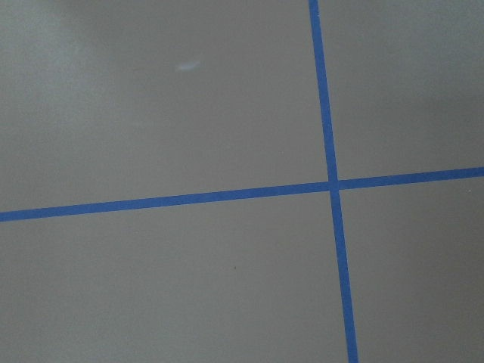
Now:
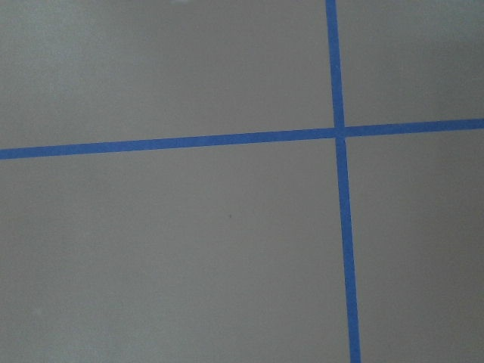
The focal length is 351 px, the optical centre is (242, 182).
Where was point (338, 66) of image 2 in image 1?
[330, 125]
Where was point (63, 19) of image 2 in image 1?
[74, 88]
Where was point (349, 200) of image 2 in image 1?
[345, 249]
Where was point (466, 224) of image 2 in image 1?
[456, 267]
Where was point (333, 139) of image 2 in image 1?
[328, 192]
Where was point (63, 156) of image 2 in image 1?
[76, 215]
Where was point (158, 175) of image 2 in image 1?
[166, 230]
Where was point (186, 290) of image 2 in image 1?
[195, 339]
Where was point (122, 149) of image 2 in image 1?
[132, 207]
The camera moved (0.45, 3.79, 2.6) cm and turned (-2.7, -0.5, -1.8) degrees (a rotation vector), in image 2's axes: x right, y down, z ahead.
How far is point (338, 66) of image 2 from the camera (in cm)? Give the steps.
Match in image 1: (330, 125)
Lens distortion: small
Without the rotation = (330, 125) rotated by (2.7, 0.5, 1.8) degrees = (336, 111)
Shift in y = 111 − 66 = 45 px
Pixels from centre = 111 − 182 = -71 px
Depth = (focal length × move down − pixels from centre × move ahead) ÷ shift = (351 × 3.79 − (-71) × 2.6) ÷ 45 = (1330.29 − (-184.6)) ÷ 45 = 1514.89 ÷ 45 = 33.7 cm
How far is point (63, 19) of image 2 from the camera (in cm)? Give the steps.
Match in image 1: (74, 88)
Lens distortion: small
Without the rotation = (74, 88) rotated by (2.7, 0.5, 1.8) degrees = (79, 65)
Shift in y = 65 − 19 = 46 px
Pixels from centre = 65 − 182 = -117 px
Depth = (focal length × move down − pixels from centre × move ahead) ÷ shift = (351 × 3.79 − (-117) × 2.6) ÷ 46 = (1330.29 − (-304.2)) ÷ 46 = 1634.49 ÷ 46 = 35.5 cm
